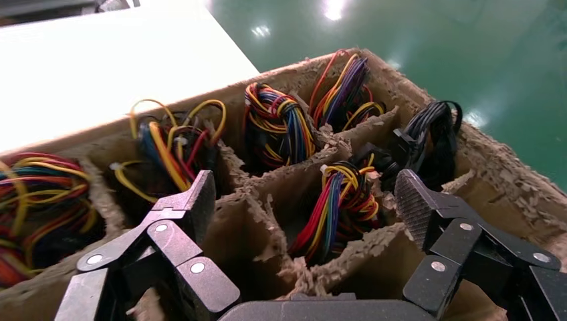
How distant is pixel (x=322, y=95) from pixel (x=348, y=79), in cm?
4.1 cm.

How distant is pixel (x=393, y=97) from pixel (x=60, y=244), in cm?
31.1 cm.

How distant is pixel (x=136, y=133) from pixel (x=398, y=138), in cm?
19.1 cm.

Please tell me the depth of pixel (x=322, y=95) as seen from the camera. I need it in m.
0.306 m.

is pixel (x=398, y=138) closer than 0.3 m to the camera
Yes.

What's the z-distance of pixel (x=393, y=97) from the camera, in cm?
30.0 cm.

